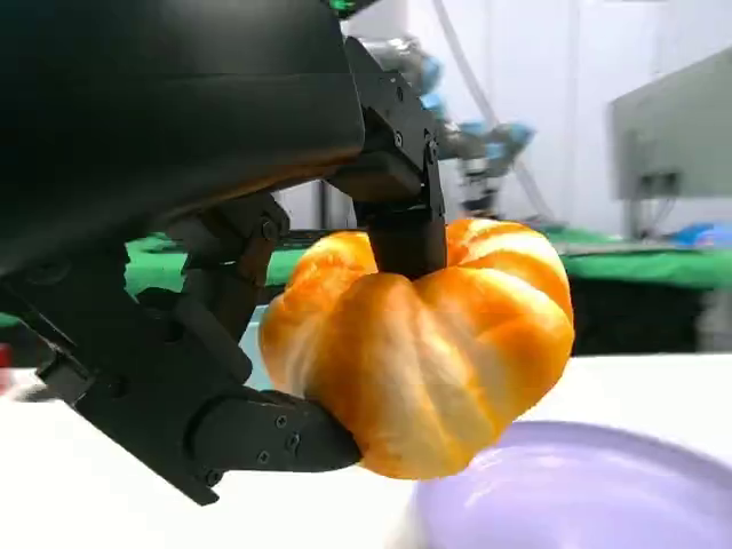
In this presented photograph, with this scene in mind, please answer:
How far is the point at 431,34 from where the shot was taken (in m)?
1.652

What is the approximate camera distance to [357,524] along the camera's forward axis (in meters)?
0.266

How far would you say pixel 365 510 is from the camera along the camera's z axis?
0.279 metres

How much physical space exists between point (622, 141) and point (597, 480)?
5.062 feet

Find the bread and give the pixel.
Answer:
(429, 344)

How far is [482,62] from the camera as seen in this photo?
166.1cm

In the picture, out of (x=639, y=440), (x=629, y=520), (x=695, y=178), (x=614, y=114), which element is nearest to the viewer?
(x=629, y=520)

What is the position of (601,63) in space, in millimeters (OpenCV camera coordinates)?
(841, -786, 1638)

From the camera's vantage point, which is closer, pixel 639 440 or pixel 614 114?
pixel 639 440

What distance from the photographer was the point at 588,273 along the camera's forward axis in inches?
33.84

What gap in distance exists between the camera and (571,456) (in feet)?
1.027

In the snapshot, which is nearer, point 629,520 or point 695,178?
point 629,520

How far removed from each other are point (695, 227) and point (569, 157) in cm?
57.5

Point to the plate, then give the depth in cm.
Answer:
(572, 493), 28.2 cm

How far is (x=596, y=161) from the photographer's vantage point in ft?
5.581

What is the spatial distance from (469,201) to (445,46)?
71.7 cm

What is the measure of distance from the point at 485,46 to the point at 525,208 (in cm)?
62.3

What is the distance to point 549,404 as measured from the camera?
1.426 ft

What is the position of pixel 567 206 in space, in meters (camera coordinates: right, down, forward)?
(0.759, -0.272, 1.741)
